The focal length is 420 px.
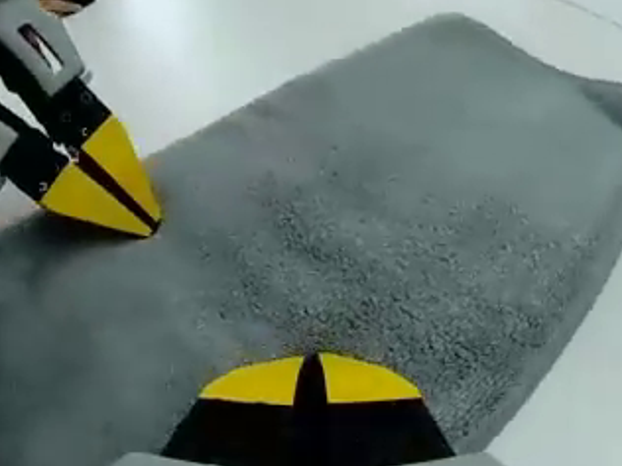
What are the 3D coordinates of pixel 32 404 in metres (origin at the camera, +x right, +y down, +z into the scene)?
(-0.097, 0.066, 0.116)

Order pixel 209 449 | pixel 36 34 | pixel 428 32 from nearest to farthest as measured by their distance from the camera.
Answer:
pixel 209 449
pixel 36 34
pixel 428 32

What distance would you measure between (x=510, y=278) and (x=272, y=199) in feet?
0.321

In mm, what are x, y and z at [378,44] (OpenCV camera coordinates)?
(43, -116, 236)

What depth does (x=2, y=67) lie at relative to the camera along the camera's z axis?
0.415ft

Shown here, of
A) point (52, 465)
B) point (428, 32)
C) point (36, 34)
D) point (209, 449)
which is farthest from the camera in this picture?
point (428, 32)

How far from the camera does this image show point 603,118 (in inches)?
7.34

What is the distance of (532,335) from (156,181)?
0.548ft

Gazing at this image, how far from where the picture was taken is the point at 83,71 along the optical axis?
14.7cm

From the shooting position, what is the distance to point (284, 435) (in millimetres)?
76

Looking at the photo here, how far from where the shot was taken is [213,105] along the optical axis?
0.236m

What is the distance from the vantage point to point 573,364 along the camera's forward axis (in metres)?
0.122

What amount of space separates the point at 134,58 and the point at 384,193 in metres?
0.245

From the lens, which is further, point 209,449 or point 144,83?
point 144,83

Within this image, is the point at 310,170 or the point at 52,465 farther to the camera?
the point at 310,170

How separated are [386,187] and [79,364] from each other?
0.452 ft

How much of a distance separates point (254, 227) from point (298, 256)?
2.2 centimetres

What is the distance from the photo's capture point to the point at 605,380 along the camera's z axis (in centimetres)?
11.5

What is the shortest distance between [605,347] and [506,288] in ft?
0.160

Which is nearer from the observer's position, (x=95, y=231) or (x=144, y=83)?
(x=95, y=231)

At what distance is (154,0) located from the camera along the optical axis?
39.1cm

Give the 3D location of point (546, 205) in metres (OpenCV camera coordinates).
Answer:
(0.101, -0.009, 0.158)

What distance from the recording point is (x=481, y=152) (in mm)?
180
